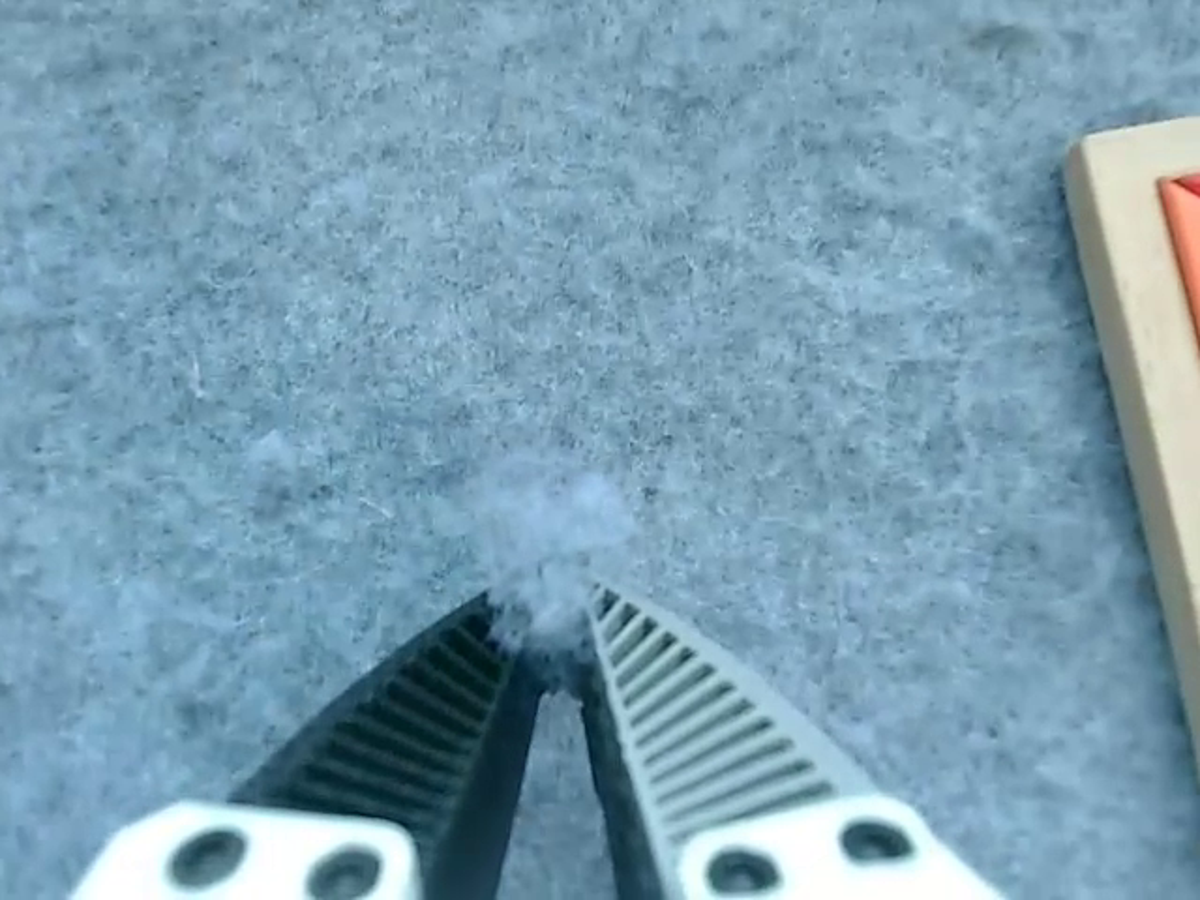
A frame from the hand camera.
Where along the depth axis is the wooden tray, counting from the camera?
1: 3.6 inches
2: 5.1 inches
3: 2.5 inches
2: 5.1 inches
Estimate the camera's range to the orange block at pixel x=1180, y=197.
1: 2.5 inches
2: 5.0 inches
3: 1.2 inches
2: 5.0 inches
